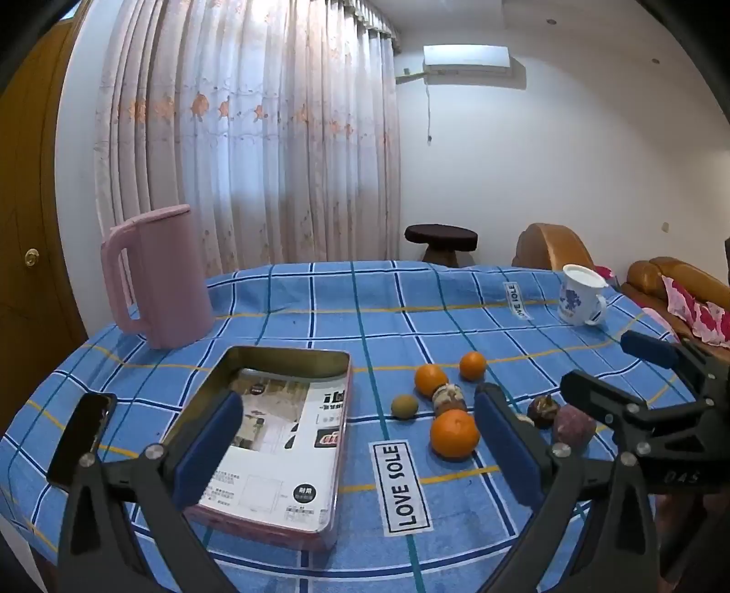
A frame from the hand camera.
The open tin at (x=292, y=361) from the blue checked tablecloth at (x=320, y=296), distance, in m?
The distance is about 0.200 metres.

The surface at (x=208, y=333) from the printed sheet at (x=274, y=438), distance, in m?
The distance is about 0.262 metres.

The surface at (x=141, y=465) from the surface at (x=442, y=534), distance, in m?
The distance is about 0.201 metres.

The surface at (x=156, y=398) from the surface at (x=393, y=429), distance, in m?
The distance is about 0.284 metres.

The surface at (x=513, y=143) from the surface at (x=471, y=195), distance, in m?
The distance is about 0.684 metres.

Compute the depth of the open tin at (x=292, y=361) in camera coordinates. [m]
About 0.311 metres.

